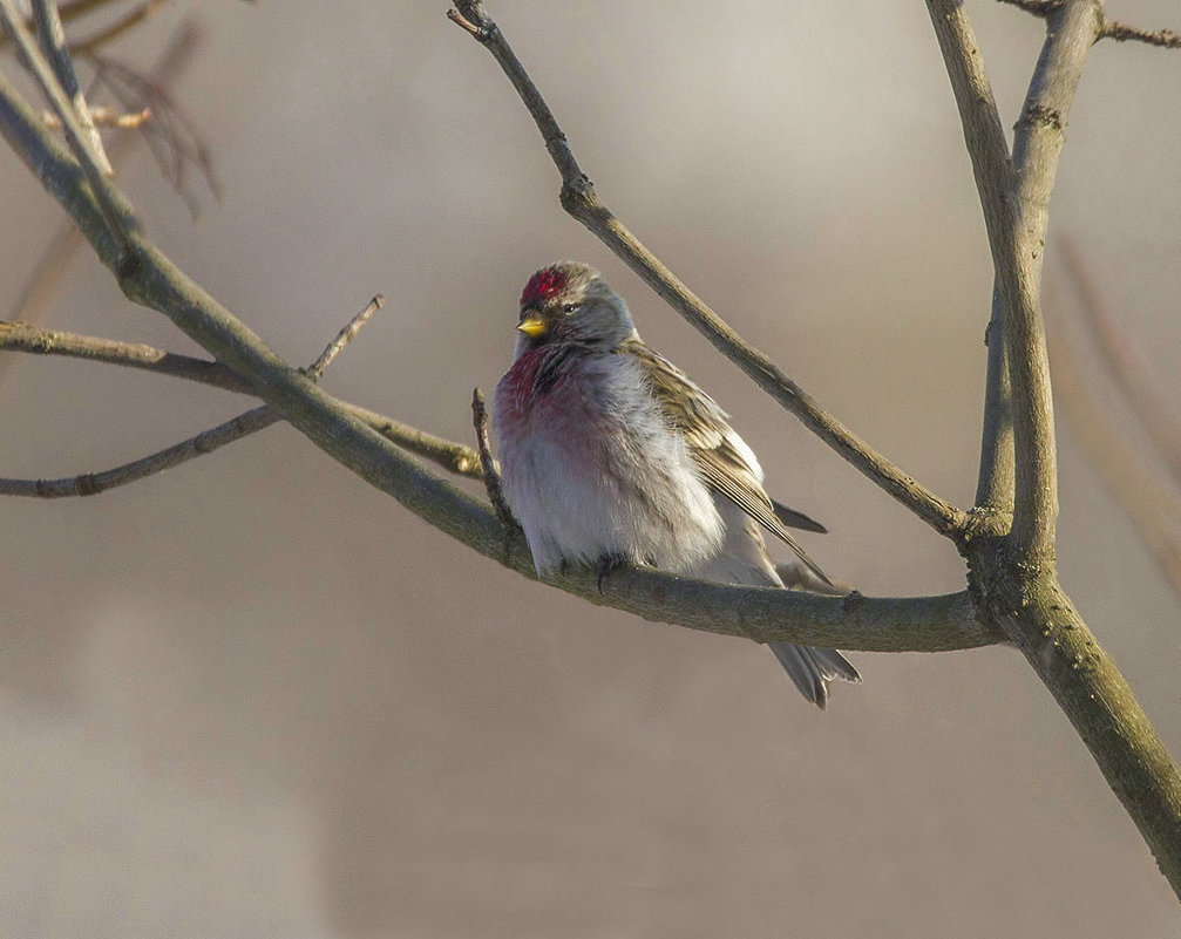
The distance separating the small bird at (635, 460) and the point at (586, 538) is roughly 1.2 inches.
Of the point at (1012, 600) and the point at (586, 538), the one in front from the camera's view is the point at (1012, 600).
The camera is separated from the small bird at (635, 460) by 16.9 inches.
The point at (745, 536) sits 17.4 inches from the camera.
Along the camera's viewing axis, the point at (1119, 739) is 11.6 inches out.
